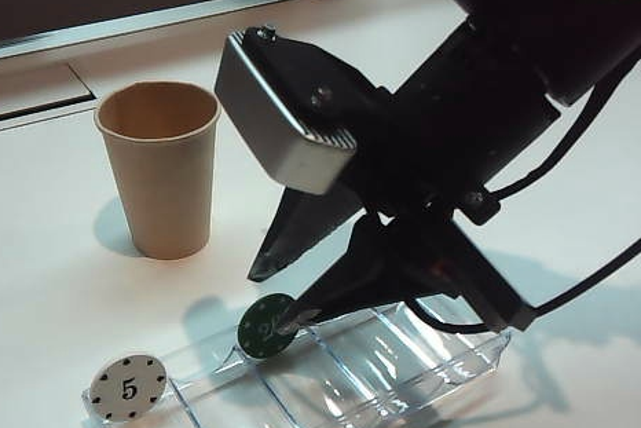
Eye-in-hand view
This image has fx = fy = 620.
How wide do my fingers need to spread to hold the paper cup?
=> approximately 2.3 inches
Depth estimate for the paper cup, please.
=> approximately 13.7 inches
Can u tell how long the paper cup is
=> approximately 4.4 inches
